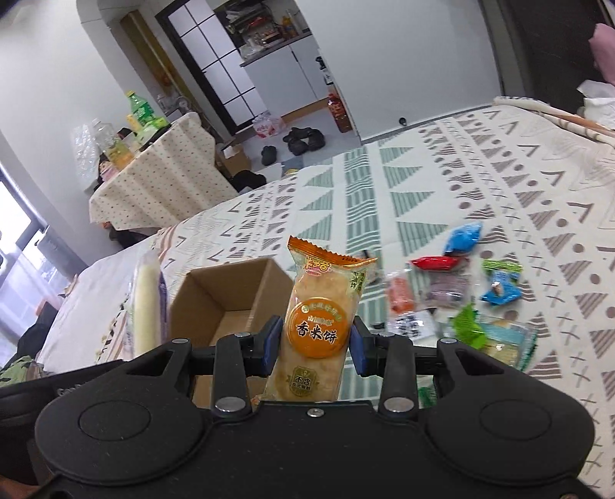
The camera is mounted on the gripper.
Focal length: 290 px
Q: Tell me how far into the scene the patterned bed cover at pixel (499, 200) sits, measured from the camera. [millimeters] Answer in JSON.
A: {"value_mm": 342}
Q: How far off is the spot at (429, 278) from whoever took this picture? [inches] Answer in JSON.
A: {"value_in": 12.5}
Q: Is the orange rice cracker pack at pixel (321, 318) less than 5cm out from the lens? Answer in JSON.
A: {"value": false}
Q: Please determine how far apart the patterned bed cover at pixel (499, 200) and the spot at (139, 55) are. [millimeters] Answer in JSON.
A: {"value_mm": 3652}
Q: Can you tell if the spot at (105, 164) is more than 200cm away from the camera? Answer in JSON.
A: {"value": false}
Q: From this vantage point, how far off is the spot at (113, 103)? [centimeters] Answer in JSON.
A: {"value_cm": 128.4}
